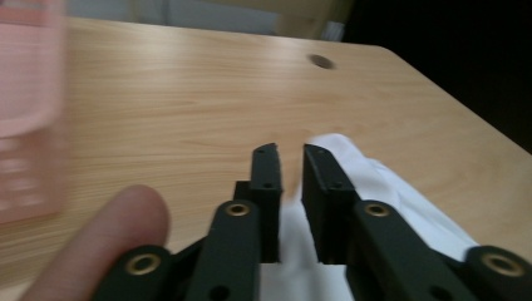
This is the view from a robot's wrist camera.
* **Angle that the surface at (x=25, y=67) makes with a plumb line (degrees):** 87°
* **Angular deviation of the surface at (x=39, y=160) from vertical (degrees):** 7°
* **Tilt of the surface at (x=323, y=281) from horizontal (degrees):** 7°
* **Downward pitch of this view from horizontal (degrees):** 42°
